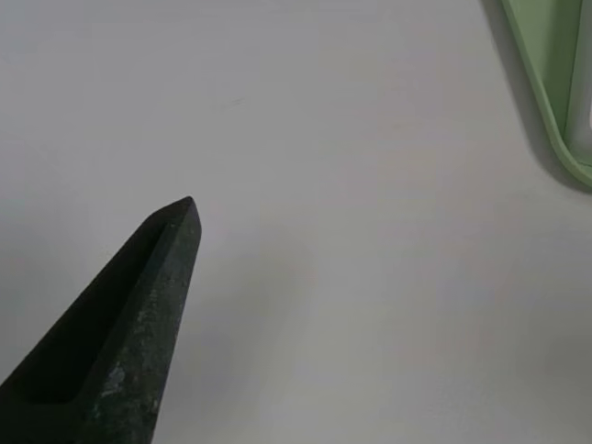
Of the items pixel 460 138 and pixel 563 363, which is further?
pixel 460 138

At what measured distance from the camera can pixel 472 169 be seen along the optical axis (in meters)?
0.289

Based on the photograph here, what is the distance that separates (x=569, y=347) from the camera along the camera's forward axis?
26.5 centimetres

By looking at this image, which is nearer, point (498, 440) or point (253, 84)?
point (498, 440)

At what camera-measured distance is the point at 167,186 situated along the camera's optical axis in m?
0.296

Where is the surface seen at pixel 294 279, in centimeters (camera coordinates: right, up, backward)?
(0.0, -2.7, -28.1)

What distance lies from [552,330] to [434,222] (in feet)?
0.250

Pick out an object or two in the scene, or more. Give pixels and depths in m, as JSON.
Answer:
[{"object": "bench", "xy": [66, 71], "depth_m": 0.313}]

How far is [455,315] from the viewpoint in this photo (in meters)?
0.272

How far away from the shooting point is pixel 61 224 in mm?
295

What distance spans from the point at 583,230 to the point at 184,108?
208 mm

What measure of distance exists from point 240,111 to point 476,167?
0.400 ft

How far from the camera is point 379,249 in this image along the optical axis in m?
0.282

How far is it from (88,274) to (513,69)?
9.22 inches

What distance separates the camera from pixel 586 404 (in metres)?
0.259

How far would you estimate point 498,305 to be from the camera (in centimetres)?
27.2

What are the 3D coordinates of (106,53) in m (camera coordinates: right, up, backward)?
(-0.094, 0.085, -0.314)
